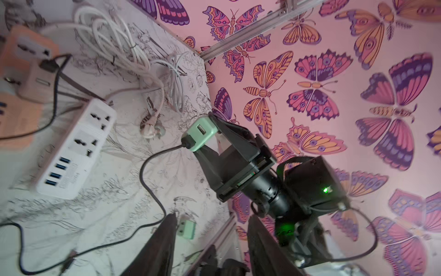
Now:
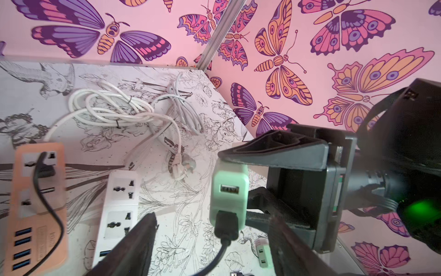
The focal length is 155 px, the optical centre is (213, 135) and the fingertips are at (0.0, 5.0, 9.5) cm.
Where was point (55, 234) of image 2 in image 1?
[28, 122]
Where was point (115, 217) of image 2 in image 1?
[83, 137]
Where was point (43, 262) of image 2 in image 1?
[10, 139]
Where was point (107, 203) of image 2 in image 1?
[81, 122]
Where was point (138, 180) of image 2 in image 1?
[113, 119]
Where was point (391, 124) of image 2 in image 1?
[297, 170]
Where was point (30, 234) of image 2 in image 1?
[3, 109]
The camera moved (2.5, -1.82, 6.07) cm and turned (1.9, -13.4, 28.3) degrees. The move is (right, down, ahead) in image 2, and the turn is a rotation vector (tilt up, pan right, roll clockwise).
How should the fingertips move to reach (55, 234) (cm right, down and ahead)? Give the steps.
Match in image 1: (28, 122)
Lens distortion: small
Without the rotation = (28, 122) rotated by (-1.9, 13.4, -28.3) degrees = (109, 193)
Parallax in x = 109 - 55 = 54 px
Pixels from centre = 109 - 213 = -104 px
Depth = (focal length * move right - pixels from centre * move ahead) / parallax = (155 * 2.5 - (-104) * 6.07) / 54 = (387.5 - (-631.28)) / 54 = 1018.78 / 54 = 18.9 cm
Right of the camera ~ -19.3 cm
Down from the camera ~ 11.4 cm
From the fingertips = (right, down, depth) - fingertips = (-19.3, 11.4, 18.9) - (0.0, 5.0, 9.5) = (-19.3, 6.4, 9.4) cm
Between the fingers? no
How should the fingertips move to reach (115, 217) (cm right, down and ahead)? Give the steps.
Match in image 1: (83, 137)
Lens distortion: small
Without the rotation = (83, 137) rotated by (-1.9, 13.4, -28.3) degrees = (148, 187)
Parallax in x = 148 - 115 = 33 px
Pixels from centre = 148 - 213 = -65 px
Depth = (focal length * move right - pixels from centre * move ahead) / parallax = (155 * 2.5 - (-65) * 6.07) / 33 = (387.5 - (-394.55)) / 33 = 782.05 / 33 = 23.7 cm
Right of the camera ~ -14.9 cm
Down from the camera ~ 11.8 cm
From the fingertips = (right, down, depth) - fingertips = (-14.9, 11.8, 23.7) - (0.0, 5.0, 9.5) = (-14.9, 6.8, 14.2) cm
Between the fingers? no
